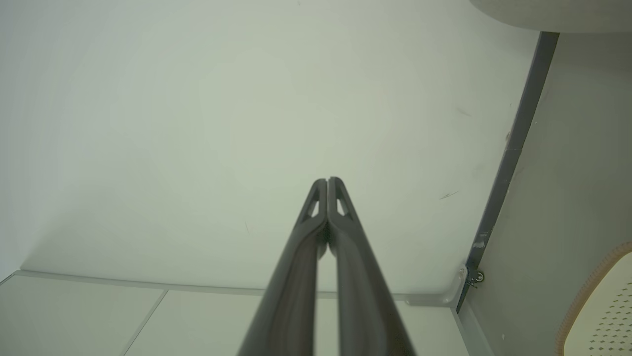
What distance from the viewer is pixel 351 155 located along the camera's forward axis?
28.98 inches

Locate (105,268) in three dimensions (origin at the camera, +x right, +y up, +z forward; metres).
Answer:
(-0.912, -0.314, 1.030)

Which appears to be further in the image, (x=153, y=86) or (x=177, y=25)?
(x=153, y=86)

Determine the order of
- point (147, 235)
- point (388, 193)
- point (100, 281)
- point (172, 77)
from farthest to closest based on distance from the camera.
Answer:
point (100, 281) → point (147, 235) → point (388, 193) → point (172, 77)

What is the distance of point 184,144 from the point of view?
72.6 cm

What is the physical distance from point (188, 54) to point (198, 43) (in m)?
0.039

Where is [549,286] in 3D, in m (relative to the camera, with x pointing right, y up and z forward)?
(0.607, -0.237, 0.613)

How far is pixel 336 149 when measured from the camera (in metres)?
0.730

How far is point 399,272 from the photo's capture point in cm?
98.5

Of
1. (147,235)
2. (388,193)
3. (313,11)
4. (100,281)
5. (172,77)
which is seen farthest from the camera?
(100,281)

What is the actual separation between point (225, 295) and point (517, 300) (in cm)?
103.7

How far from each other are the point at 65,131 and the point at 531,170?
4.499ft

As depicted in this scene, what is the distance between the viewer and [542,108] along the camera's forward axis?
0.621 m

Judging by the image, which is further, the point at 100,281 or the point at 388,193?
the point at 100,281

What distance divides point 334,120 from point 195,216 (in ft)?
1.920

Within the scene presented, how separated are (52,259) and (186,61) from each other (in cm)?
111.6

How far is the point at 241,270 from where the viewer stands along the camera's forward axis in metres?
1.000

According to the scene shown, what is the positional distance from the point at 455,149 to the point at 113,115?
39.18 inches

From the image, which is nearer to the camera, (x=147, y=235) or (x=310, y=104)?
(x=310, y=104)

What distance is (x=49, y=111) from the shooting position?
0.681m

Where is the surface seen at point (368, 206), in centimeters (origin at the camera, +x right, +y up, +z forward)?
(17.5, -3.5, 82.9)

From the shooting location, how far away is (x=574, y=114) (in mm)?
535

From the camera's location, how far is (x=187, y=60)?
60.9 cm
